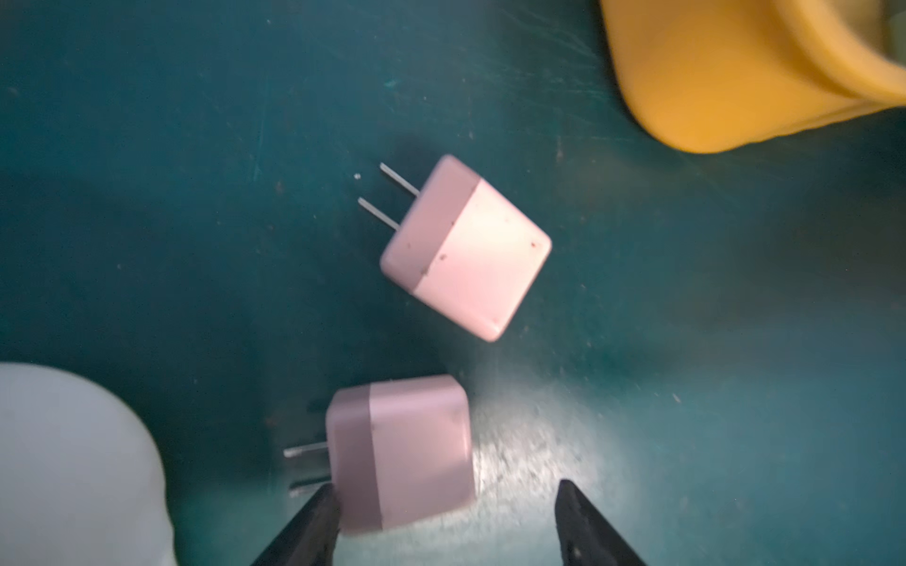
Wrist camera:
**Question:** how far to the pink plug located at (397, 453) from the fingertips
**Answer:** 1.7 centimetres

